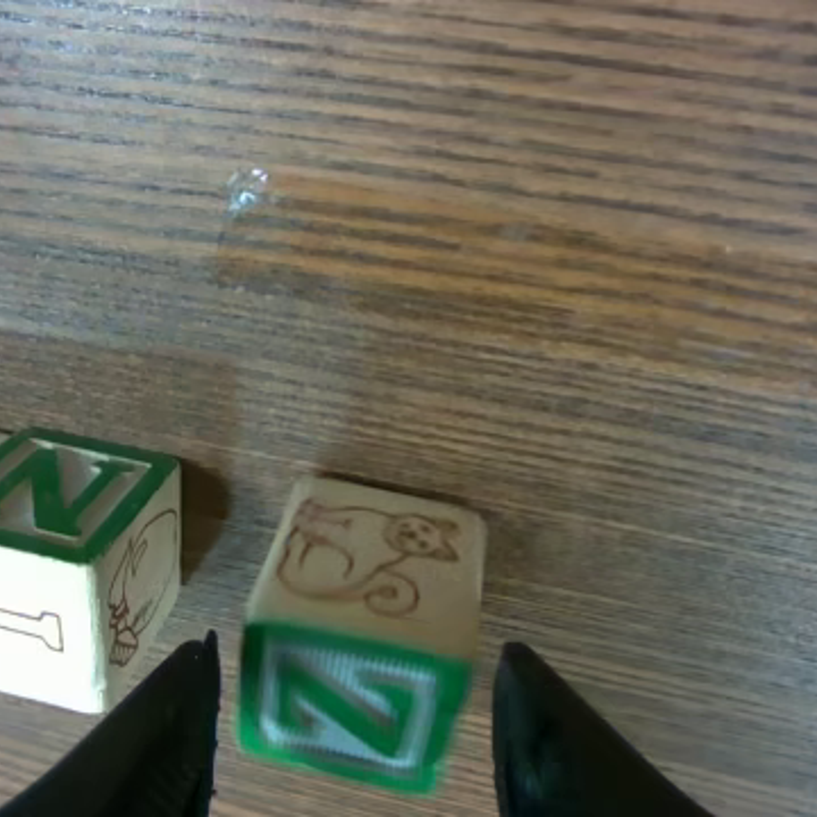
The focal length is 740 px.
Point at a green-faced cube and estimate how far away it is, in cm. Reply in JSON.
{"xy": [359, 636], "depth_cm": 9.3}
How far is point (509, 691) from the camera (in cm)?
8.4
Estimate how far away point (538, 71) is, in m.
0.088
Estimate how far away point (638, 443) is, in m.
0.106
